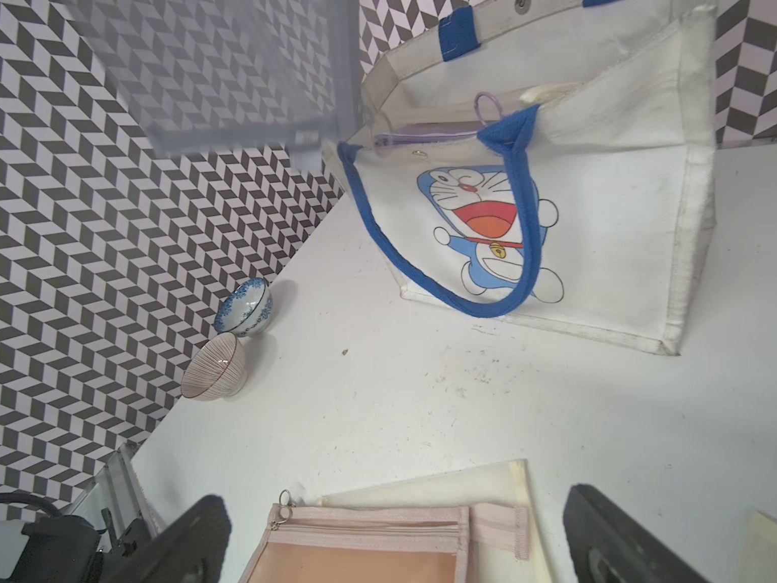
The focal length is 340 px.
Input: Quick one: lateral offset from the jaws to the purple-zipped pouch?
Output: 2.8 cm to the right
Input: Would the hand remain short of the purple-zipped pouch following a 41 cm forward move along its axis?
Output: no
